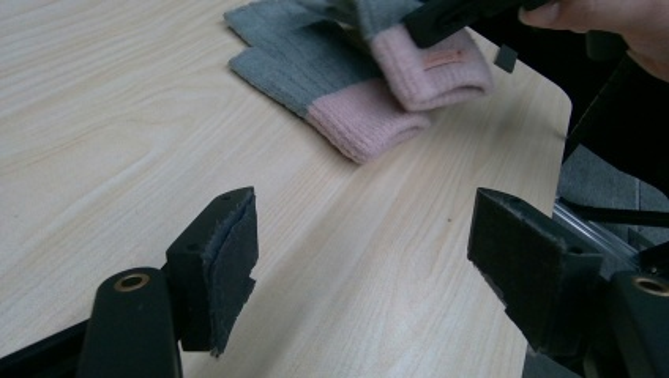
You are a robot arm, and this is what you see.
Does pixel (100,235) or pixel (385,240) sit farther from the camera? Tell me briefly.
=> Between pixel (385,240) and pixel (100,235), the one that lies farther from the camera is pixel (385,240).
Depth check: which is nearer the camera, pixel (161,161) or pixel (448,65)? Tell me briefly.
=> Of pixel (448,65) and pixel (161,161), the one nearer the lens is pixel (161,161).
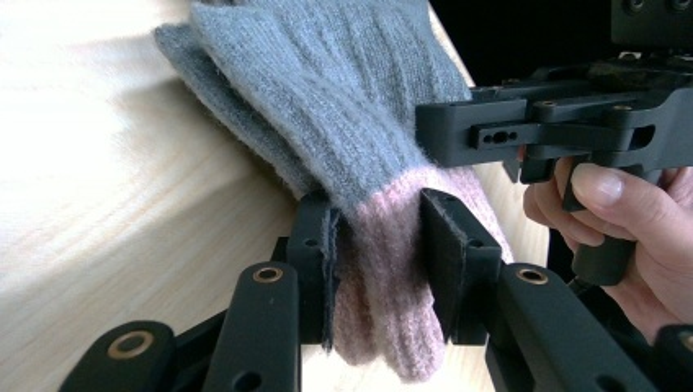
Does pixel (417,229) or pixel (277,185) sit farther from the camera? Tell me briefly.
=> Between pixel (277,185) and pixel (417,229), the one that lies farther from the camera is pixel (277,185).
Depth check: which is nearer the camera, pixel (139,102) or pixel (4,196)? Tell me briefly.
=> Of pixel (4,196) and pixel (139,102), the one nearer the lens is pixel (4,196).
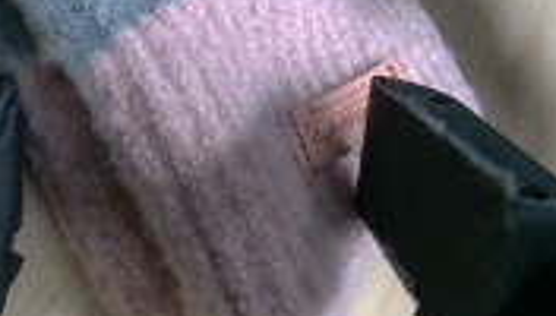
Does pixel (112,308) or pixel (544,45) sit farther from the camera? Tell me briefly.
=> Between pixel (544,45) and pixel (112,308), the one that lies farther from the camera is pixel (544,45).
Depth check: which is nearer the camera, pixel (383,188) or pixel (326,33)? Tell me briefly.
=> Of pixel (326,33) and pixel (383,188), the one nearer the lens is pixel (383,188).
